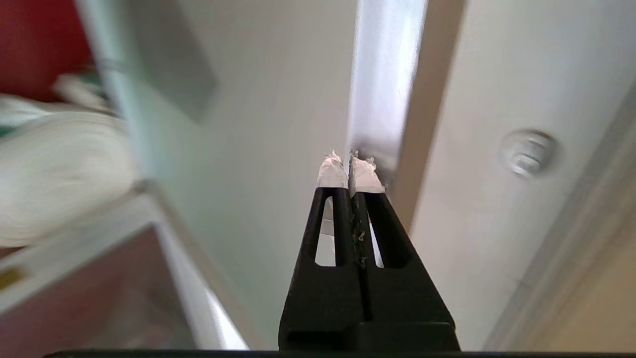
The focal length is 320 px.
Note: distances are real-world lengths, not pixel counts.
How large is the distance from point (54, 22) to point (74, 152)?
9.40 inches

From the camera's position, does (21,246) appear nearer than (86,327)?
Yes

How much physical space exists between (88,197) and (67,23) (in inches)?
12.68

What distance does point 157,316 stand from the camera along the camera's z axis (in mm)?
803

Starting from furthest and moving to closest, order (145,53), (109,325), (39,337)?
(109,325) → (39,337) → (145,53)

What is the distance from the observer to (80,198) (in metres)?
0.596

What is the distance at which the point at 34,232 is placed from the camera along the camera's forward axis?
0.551m

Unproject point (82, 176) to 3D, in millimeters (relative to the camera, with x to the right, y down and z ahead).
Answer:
(-432, -6, 588)

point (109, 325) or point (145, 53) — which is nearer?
point (145, 53)

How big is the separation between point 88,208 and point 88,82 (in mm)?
238

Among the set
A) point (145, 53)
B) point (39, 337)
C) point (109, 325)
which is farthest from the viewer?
point (109, 325)

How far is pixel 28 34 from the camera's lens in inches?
21.88

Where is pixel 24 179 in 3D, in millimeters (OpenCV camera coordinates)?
(-477, 0, 522)

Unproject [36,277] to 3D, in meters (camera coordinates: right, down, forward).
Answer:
(-0.479, 0.165, 0.545)

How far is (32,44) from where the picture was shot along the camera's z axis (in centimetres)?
56.4

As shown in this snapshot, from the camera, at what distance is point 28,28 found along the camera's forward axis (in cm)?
55.3

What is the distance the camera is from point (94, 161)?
593mm

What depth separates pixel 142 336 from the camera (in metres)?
0.784

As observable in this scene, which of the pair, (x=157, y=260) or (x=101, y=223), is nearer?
(x=101, y=223)

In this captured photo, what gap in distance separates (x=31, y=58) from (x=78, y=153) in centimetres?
18.7

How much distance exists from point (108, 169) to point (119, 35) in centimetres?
24.7

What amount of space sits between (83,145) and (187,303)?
498 mm

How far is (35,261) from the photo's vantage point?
536mm
